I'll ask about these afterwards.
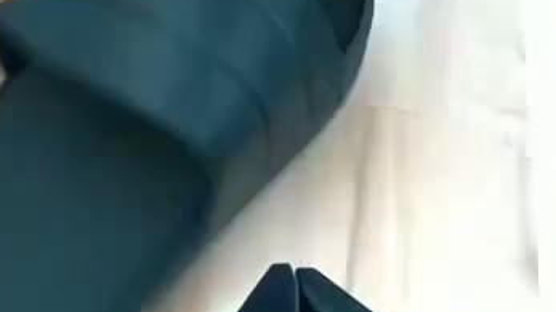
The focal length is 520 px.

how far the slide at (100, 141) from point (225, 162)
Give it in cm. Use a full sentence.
In the real scene, the slide at (100, 141) and point (225, 162) are separated by 3.5 centimetres, point to point.
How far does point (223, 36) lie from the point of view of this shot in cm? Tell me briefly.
Looking through the camera, point (223, 36) is about 15.0 centimetres away.
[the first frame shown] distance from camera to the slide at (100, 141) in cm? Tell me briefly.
The slide at (100, 141) is at a depth of 14.1 centimetres.
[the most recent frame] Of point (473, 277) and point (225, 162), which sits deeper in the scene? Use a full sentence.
Of point (473, 277) and point (225, 162), the camera is farther from point (473, 277).
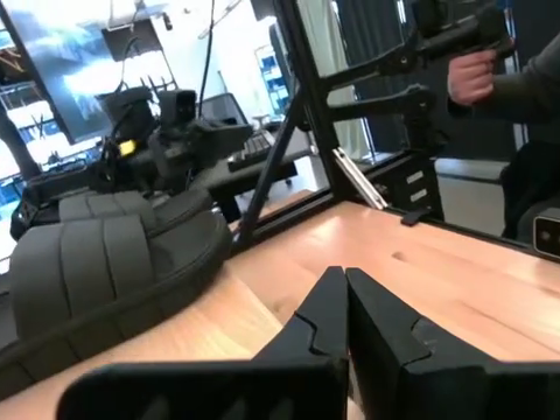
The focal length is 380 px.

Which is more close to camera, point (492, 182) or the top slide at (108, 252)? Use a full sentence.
Comparing point (492, 182) and the top slide at (108, 252), the smaller distance from the camera belongs to the top slide at (108, 252).
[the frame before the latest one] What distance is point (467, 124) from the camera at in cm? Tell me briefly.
The range from the camera to point (467, 124) is 22.0 centimetres.
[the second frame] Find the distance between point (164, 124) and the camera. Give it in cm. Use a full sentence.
From where the picture was taken, point (164, 124) is about 53.3 centimetres away.
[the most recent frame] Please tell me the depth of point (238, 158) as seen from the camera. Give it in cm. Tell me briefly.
The camera sees point (238, 158) at a depth of 107.0 centimetres.
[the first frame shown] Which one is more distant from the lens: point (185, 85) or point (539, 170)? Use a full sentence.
Measured from the camera, the farther of point (185, 85) and point (539, 170) is point (539, 170).
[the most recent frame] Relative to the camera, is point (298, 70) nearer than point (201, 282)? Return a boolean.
false
